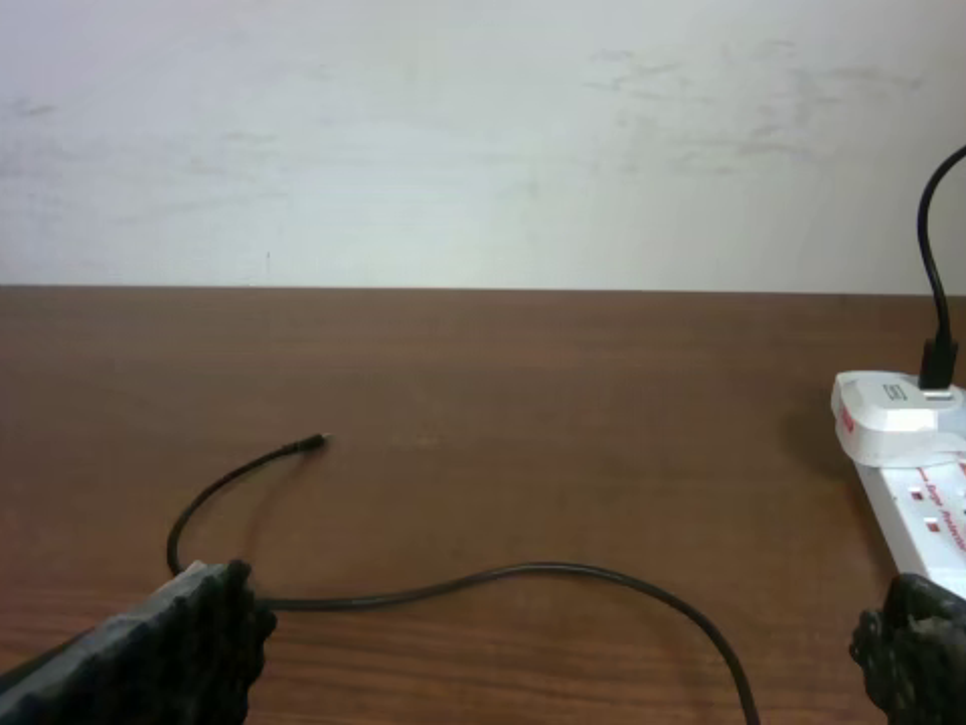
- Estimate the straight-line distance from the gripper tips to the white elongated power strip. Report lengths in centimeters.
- 27.9cm.
